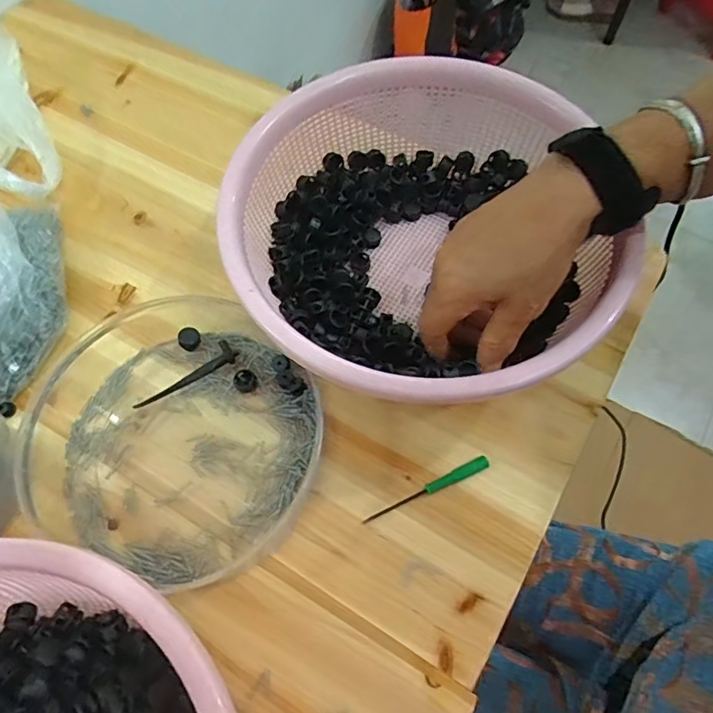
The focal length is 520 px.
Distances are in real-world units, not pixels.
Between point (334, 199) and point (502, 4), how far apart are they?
1.569 m

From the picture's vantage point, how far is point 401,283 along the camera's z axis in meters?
0.441

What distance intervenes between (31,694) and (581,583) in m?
0.494

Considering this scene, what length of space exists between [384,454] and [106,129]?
1.446 ft

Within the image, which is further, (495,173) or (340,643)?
(495,173)

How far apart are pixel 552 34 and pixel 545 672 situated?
1.948m

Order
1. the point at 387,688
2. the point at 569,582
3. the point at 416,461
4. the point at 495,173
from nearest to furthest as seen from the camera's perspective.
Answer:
the point at 387,688 < the point at 416,461 < the point at 495,173 < the point at 569,582

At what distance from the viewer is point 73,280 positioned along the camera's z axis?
46.2cm

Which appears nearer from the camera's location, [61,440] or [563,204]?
[563,204]

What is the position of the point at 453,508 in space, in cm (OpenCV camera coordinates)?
(6.9, 10.7, 37.0)

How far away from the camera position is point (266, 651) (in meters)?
0.340

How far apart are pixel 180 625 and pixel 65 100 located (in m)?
0.552

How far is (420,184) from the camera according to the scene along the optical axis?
17.85 inches

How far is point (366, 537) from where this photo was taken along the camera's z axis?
364 millimetres

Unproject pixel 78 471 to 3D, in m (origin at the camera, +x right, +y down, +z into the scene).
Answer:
(-0.207, 0.086, 0.389)

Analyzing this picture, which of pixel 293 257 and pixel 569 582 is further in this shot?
pixel 569 582

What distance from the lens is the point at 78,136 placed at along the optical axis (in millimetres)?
533

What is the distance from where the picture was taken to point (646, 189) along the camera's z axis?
0.270 metres

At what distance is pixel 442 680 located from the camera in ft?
1.075

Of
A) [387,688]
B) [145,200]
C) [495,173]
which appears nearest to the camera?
[387,688]

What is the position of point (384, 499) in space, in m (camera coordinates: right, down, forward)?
(0.020, 0.102, 0.373)

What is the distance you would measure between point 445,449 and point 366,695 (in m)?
0.167

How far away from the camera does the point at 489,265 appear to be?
29.8 cm
